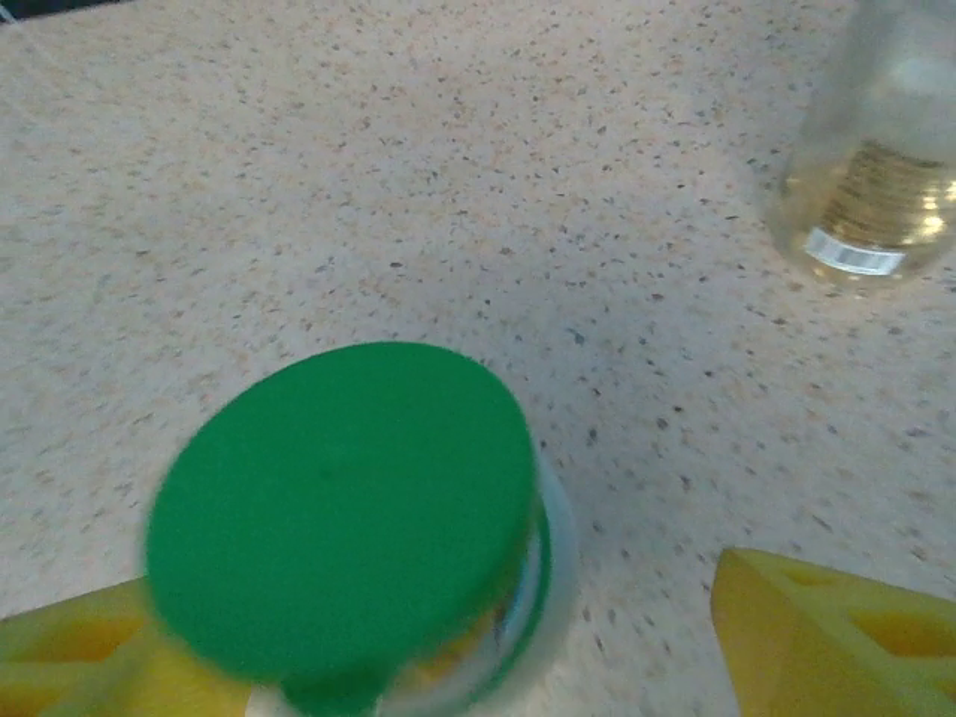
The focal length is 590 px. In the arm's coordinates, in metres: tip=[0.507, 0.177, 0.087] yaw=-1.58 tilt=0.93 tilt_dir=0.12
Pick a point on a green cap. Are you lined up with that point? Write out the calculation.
Green cap: at (339, 522)
Where the gripper would land, going straight down: (488, 581)
Offset right in the picture ≈ -0.008 m
Offset up in the picture ≈ 0.002 m
Picture right, in the arm's axes = (cos(yaw), sin(yaw)) = (cos(-1.58), sin(-1.58)) = (-0.009, -1.000)
Picture up, in the arm's axes = (-sin(yaw), cos(yaw)) = (1.000, -0.009)
Move = offset right × picture right + offset up × picture up = -0.008 × (-0.009, -1.000) + 0.002 × (1.000, -0.009) = (0.002, 0.008) m
Target = tip + move = (0.507, 0.177) + (0.002, 0.008) = (0.509, 0.185) m
Length of the move = √(0.002² + 0.008²) = 0.008 m
Lined up (within 0.02 m)? 0.008 < 0.02, so yes
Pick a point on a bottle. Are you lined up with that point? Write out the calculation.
Bottle: at (864, 200)
Where the gripper would land, going straight down: (488, 581)
Offset right in the picture ≈ 0.091 m
Offset up in the picture ≈ 0.088 m
Picture right, in the arm's axes = (cos(yaw), sin(yaw)) = (cos(-1.58), sin(-1.58)) = (-0.009, -1.000)
Picture up, in the arm's axes = (-sin(yaw), cos(yaw)) = (1.000, -0.009)
Move = offset right × picture right + offset up × picture up = 0.091 × (-0.009, -1.000) + 0.088 × (1.000, -0.009) = (0.087, -0.092) m
Target = tip + move = (0.507, 0.177) + (0.087, -0.092) = (0.594, 0.085) m
Length of the move = √(0.087² + (-0.092)²) = 0.127 m
Lined up (within 0.02 m)? 0.127 ≥ 0.02, so no
